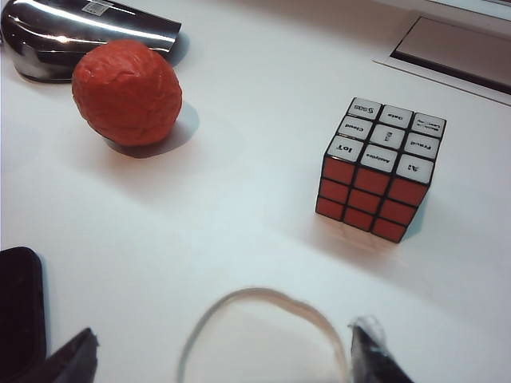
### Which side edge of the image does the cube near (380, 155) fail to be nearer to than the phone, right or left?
left

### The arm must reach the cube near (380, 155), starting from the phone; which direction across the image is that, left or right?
right

